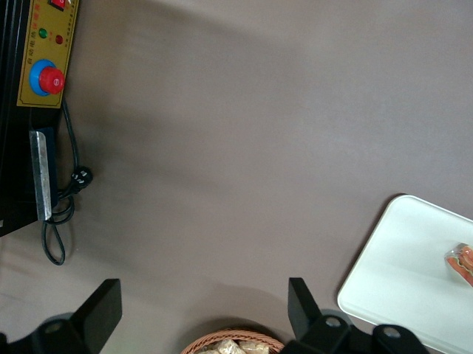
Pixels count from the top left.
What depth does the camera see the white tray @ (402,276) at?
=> 0.535 m
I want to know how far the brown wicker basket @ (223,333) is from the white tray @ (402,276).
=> 0.353 m
